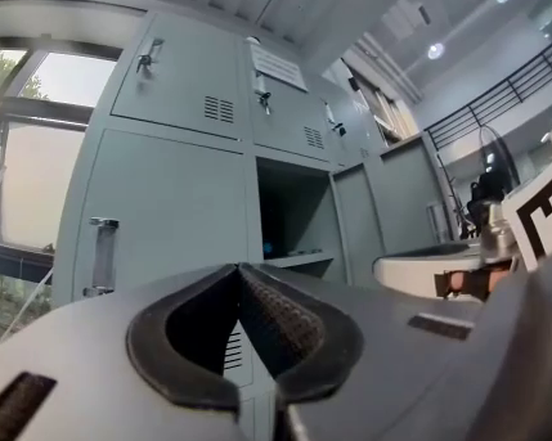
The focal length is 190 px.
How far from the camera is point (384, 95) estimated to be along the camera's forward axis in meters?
4.392

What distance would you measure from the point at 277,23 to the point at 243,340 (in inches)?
78.05

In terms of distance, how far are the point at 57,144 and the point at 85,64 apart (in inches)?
26.33

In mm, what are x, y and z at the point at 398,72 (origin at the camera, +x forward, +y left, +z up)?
(3802, -3350, 3505)

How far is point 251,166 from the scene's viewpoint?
0.373 meters

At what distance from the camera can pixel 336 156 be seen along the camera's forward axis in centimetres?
56.8

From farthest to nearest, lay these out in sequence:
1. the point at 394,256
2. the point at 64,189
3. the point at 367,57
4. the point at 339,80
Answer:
the point at 367,57 → the point at 339,80 → the point at 64,189 → the point at 394,256

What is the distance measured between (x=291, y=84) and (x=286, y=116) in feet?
0.536

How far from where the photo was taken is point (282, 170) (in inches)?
18.00

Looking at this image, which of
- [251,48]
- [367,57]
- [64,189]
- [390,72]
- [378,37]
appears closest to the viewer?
[251,48]

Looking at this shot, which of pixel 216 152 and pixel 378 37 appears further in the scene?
pixel 378 37

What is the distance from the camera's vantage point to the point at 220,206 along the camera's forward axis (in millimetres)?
319

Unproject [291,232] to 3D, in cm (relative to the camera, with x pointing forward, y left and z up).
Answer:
(67.1, -5.2, -3.9)

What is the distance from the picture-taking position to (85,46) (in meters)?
0.594

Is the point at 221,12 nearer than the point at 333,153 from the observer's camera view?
No

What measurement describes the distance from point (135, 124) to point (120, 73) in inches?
5.27

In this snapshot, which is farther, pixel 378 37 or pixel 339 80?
pixel 378 37

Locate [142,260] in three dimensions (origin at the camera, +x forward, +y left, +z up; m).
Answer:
(0.232, 0.179, -0.063)

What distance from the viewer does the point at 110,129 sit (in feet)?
0.714

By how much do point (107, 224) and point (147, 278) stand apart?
9.3 cm

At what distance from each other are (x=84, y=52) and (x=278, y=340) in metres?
1.836

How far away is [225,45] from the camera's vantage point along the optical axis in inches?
15.92

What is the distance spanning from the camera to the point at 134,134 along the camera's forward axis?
9.55 inches
